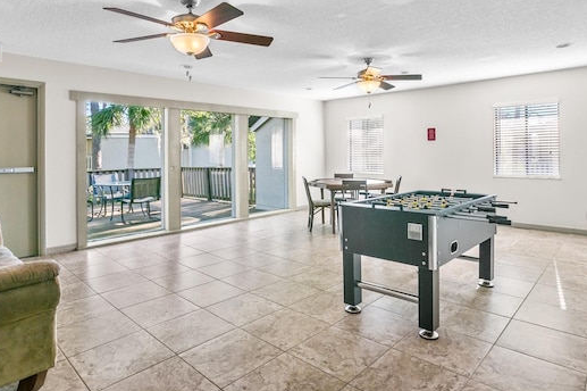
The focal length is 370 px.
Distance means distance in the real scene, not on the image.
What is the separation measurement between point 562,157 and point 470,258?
3431 mm

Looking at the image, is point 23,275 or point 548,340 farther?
point 548,340

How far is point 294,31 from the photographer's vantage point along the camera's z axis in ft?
12.4

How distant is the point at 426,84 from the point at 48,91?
5.89 meters

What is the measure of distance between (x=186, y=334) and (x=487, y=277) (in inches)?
107

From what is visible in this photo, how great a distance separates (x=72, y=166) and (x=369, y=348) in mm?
4515

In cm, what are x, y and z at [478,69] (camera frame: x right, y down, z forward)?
(280, -190, 551)

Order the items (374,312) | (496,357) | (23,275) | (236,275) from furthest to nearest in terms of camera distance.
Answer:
(236,275), (374,312), (496,357), (23,275)

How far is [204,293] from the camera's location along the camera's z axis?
11.3 feet

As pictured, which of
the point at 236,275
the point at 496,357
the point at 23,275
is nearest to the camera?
the point at 23,275

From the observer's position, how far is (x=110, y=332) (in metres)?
2.74

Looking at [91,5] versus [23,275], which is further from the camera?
[91,5]

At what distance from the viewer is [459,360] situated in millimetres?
2267

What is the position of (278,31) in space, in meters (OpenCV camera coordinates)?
(-0.15, -1.69, 3.78)

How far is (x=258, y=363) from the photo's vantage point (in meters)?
2.29

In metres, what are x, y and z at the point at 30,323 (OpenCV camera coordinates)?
(-1.32, 0.64, 1.94)

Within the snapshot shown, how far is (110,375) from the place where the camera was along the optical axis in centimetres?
221

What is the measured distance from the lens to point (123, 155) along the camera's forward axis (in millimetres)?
7903

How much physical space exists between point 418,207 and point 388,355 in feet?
3.62

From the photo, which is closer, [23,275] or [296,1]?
[23,275]

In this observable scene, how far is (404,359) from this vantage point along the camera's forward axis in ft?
7.52

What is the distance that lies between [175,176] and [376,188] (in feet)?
10.5

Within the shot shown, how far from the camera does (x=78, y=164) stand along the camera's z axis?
5068 mm
